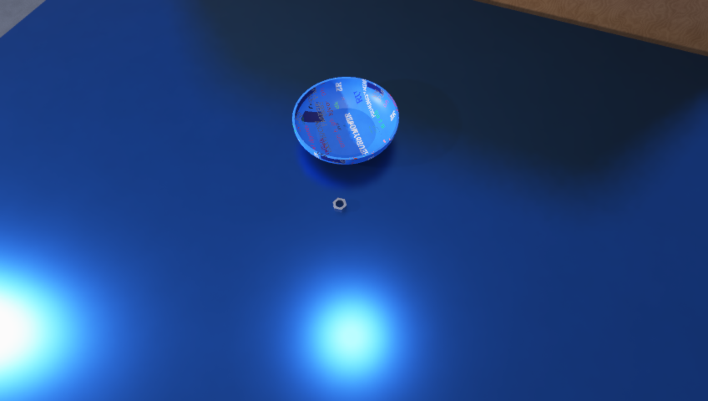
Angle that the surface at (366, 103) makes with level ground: 33 deg
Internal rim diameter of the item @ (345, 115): 5.5 inches
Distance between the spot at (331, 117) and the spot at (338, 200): 5.6 inches
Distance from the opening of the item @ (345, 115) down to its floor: 1.3 inches
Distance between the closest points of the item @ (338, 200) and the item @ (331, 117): 1.8 inches
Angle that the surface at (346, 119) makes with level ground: 0 deg
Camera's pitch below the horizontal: 61 deg
